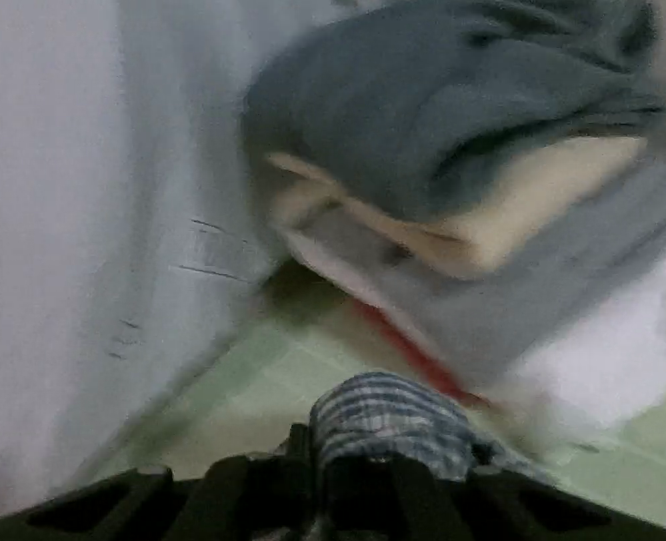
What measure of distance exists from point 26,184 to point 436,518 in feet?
1.042

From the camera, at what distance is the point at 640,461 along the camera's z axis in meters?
0.224

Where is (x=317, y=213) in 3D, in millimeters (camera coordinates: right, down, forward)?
(-13, -45, 392)

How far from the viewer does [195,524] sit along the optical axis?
2.56 inches

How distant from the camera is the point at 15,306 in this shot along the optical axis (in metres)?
0.291

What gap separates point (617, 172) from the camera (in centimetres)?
26.4

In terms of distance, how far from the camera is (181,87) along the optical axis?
1.120 feet

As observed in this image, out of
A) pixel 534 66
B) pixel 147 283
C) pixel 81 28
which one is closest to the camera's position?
pixel 534 66

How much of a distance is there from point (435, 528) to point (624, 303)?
24.3 centimetres

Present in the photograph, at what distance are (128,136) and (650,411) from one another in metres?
0.386

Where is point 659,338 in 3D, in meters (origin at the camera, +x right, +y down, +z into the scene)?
(0.200, 0.036, 0.254)

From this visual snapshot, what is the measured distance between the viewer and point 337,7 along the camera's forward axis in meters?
0.430

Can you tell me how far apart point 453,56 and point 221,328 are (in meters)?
0.292

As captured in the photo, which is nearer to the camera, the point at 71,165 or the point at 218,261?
the point at 71,165

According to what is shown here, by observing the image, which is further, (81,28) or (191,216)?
(191,216)

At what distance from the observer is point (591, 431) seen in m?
0.246

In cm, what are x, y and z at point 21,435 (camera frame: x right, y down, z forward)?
(-23.5, 11.9, 30.5)

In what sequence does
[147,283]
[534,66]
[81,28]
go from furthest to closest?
[147,283] → [81,28] → [534,66]

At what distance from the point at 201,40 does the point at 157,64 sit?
4.4cm

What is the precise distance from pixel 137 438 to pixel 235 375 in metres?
0.104

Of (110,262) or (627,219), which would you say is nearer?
(627,219)

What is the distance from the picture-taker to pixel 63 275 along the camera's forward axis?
0.310 meters

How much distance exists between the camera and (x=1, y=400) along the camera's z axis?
11.51 inches
